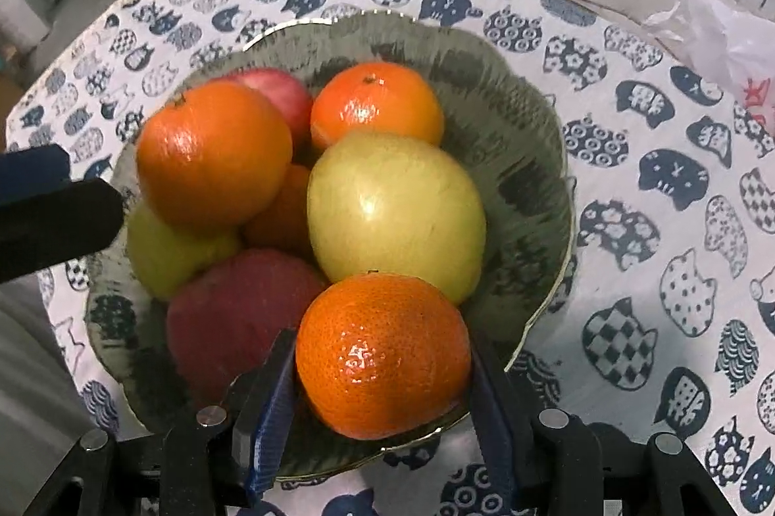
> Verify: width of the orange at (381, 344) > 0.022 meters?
yep
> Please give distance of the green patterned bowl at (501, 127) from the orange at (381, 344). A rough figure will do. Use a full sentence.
The 3D distance between the green patterned bowl at (501, 127) and the orange at (381, 344) comes to 0.14 meters.
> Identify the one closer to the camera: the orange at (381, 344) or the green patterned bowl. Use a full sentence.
Between the orange at (381, 344) and the green patterned bowl, the one closer to the camera is the orange.
